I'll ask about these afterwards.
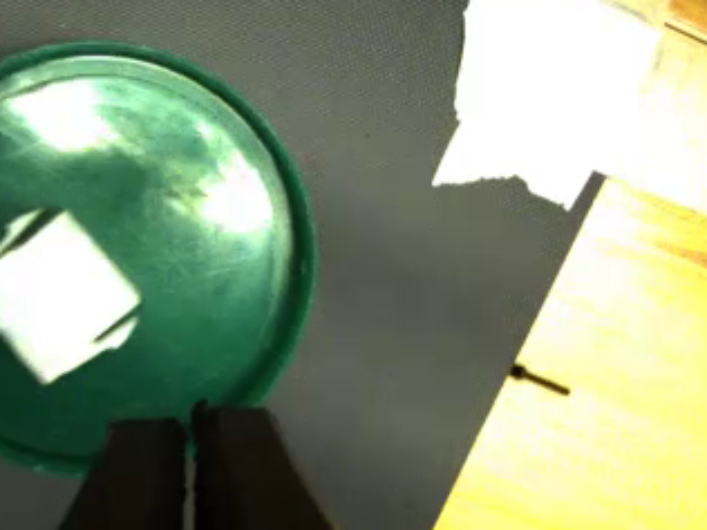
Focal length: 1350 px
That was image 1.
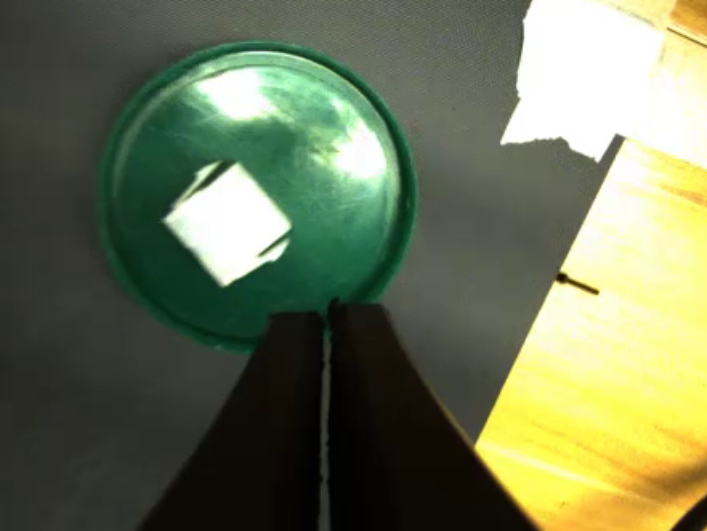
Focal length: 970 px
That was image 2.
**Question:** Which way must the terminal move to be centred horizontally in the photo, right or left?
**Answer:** Right.

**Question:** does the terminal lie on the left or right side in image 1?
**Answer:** Left.

